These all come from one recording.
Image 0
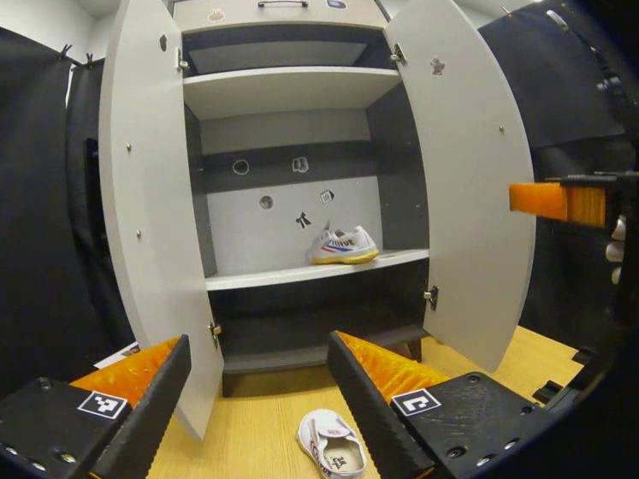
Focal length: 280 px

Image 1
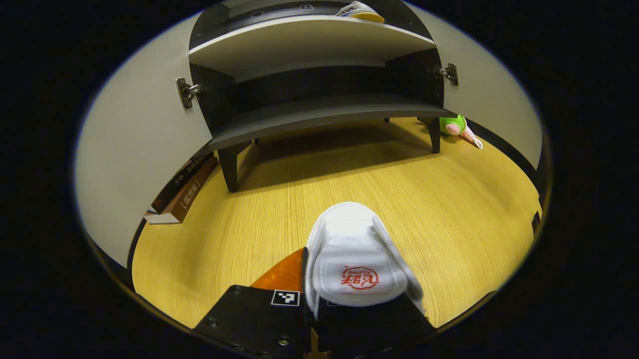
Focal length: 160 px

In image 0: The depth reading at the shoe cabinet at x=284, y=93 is 51.1 cm.
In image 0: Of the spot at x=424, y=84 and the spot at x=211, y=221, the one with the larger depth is the spot at x=211, y=221.
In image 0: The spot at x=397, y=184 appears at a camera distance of 62.2 cm.
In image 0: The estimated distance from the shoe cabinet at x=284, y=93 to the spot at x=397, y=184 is 35.0 cm.
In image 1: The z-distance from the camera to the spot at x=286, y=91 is 38.1 cm.
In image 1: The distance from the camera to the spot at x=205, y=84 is 18.5 cm.
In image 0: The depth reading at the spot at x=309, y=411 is 46.3 cm.
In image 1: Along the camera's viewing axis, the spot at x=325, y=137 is 44.2 cm out.
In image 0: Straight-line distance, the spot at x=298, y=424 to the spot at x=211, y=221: 55.6 cm.
